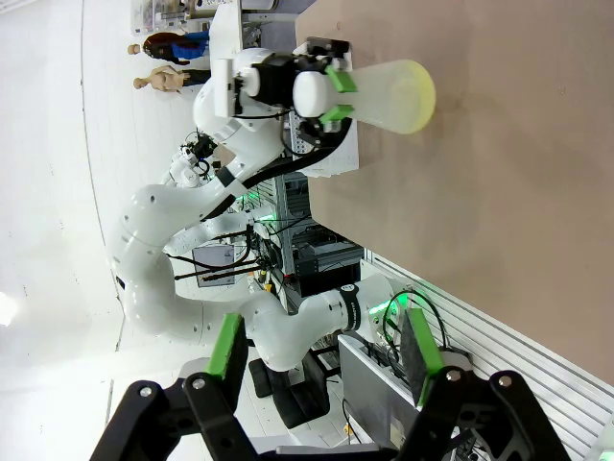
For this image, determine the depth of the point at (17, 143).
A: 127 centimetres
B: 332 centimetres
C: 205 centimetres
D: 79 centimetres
B: 332 centimetres
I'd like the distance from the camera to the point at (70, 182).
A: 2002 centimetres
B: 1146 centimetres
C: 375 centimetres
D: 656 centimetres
C: 375 centimetres
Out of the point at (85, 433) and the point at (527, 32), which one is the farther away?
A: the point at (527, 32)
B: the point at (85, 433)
B: the point at (85, 433)
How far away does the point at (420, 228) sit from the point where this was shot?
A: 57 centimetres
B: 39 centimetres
A: 57 centimetres
